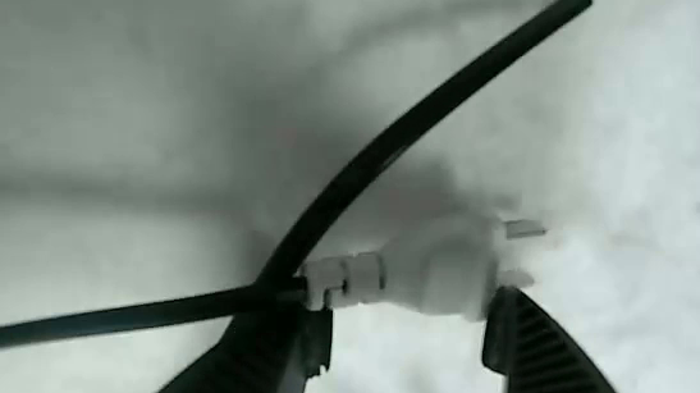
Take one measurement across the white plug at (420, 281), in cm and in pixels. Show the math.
Actual size: about 1.9 cm
Edges: (418, 312), (424, 226)
Apparent size = sqrt((424 - 418)^2 + (312 - 226)^2) = 86 px
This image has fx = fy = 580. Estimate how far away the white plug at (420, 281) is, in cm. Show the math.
Distance from the camera = focal length * actual size / apparent size = 580 * 1.9 / 86 = 12.8 cm
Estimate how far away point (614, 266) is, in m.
0.143
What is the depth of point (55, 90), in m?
0.098
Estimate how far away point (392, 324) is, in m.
0.131
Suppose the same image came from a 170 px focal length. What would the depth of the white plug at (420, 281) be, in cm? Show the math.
Distance from the camera = focal length * actual size / apparent size = 170 * 1.9 / 86 = 3.8 cm
